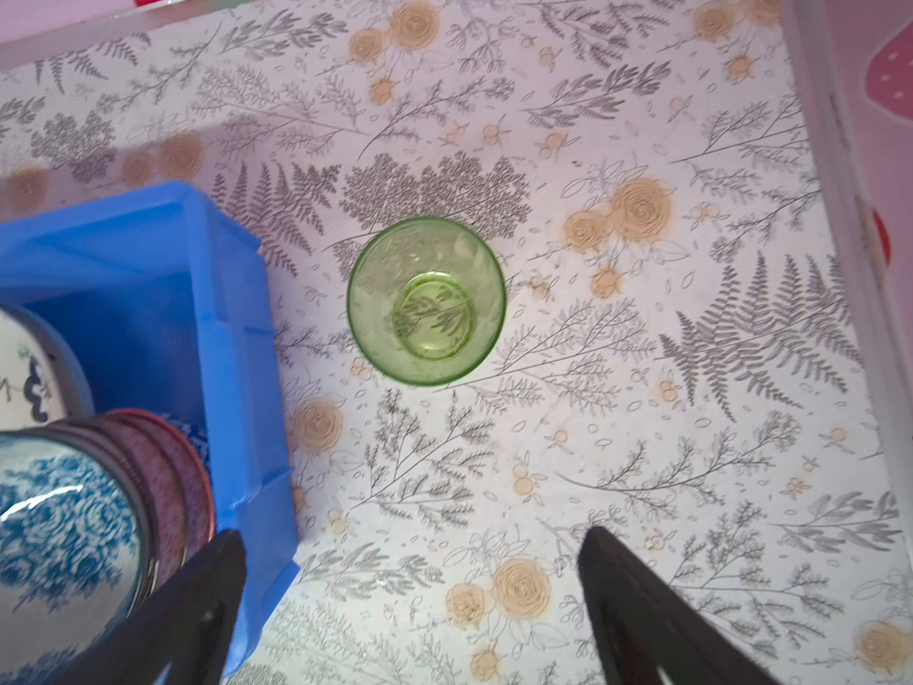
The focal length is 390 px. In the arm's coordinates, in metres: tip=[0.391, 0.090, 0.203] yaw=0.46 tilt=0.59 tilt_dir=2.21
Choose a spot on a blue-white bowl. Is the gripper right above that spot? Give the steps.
Blue-white bowl: pixel (13, 555)
Going straight down, the gripper lands at: (440, 438)
Offset right in the image ≈ -0.231 m
Offset up in the image ≈ -0.050 m
Image right, in the arm's axes = (cos(yaw), sin(yaw)) = (cos(0.46), sin(0.46)) = (0.896, 0.444)
Image up, in the arm's axes = (-sin(yaw), cos(yaw)) = (-0.444, 0.896)
Move = offset right × image right + offset up × image up = -0.231 × (0.896, 0.444) + (-0.050) × (-0.444, 0.896) = (-0.185, -0.147) m
Target = tip + move = (0.391, 0.090) + (-0.185, -0.147) = (0.206, -0.057) m
Length of the move = √((-0.185)² + (-0.147)²) = 0.236 m
Lined up (within 0.02 m)? 0.236 ≥ 0.02, so no
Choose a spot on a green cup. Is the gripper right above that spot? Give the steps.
Green cup: pixel (416, 336)
Going straight down, the gripper lands at: (440, 438)
Offset right in the image ≈ -0.017 m
Offset up in the image ≈ 0.070 m
Image right, in the arm's axes = (cos(yaw), sin(yaw)) = (cos(0.46), sin(0.46)) = (0.896, 0.444)
Image up, in the arm's axes = (-sin(yaw), cos(yaw)) = (-0.444, 0.896)
Move = offset right × image right + offset up × image up = -0.017 × (0.896, 0.444) + 0.070 × (-0.444, 0.896) = (-0.046, 0.055) m
Target = tip + move = (0.391, 0.090) + (-0.046, 0.055) = (0.345, 0.145) m
Length of the move = √((-0.046)² + 0.055²) = 0.072 m
Lined up (within 0.02 m)? 0.072 ≥ 0.02, so no
